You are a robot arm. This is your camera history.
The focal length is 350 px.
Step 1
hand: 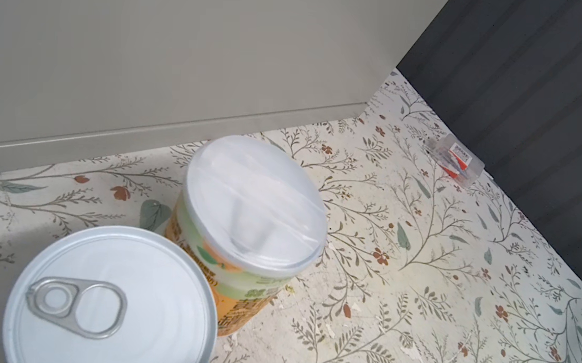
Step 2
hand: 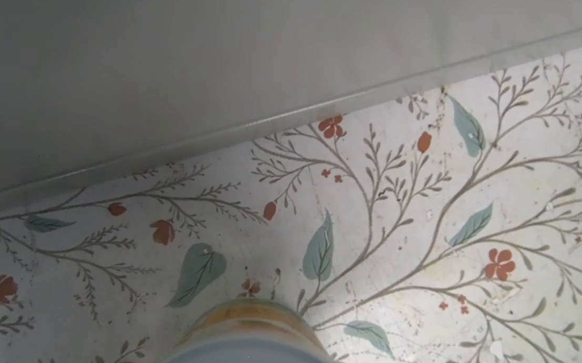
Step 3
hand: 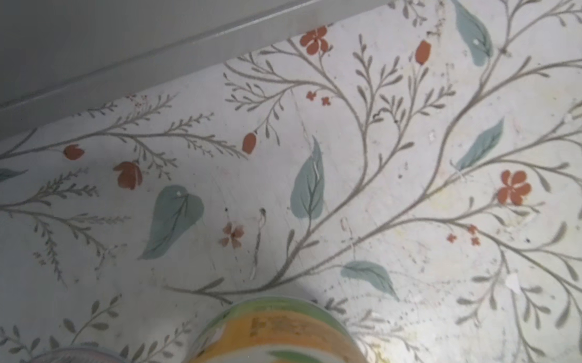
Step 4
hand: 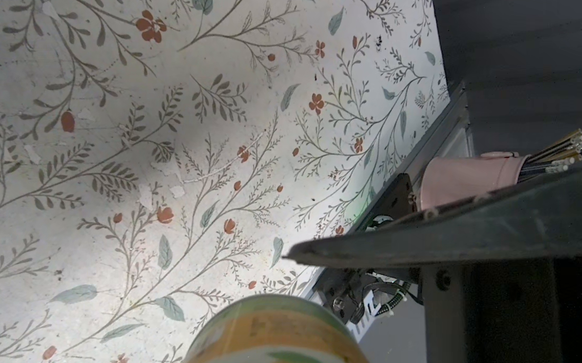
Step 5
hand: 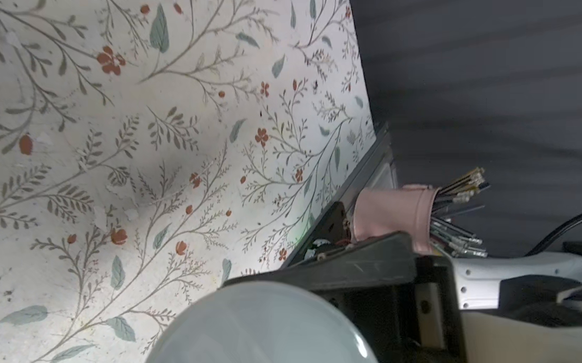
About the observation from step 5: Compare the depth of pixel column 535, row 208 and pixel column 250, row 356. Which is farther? pixel column 535, row 208
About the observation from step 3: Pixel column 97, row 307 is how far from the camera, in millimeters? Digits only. 140
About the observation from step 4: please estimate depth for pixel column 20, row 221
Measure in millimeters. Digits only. 191
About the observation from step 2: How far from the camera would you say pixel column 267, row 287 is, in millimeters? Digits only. 167
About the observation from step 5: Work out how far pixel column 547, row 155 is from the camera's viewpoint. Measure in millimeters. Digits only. 553
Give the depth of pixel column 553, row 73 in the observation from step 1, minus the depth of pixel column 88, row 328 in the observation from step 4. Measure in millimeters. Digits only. 379
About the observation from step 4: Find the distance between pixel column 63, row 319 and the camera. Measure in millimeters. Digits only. 204
